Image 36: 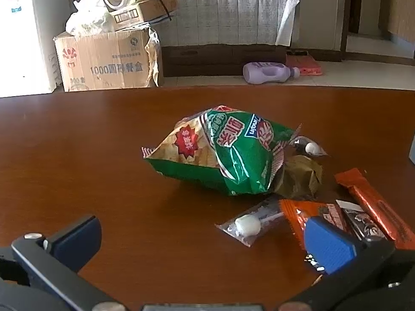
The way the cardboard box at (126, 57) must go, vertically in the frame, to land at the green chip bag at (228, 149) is down.
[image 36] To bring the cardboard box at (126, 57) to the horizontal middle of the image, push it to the right.
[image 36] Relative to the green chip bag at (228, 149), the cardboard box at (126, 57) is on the left in the image.
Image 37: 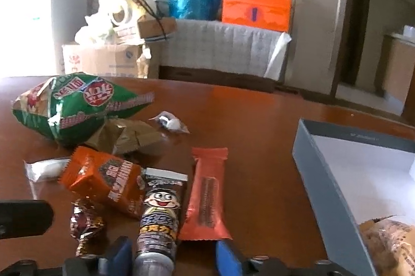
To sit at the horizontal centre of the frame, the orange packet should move right.
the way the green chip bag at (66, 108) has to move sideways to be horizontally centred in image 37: right.
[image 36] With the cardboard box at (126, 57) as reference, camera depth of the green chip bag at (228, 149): closer.
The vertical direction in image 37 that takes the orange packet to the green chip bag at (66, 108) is up.
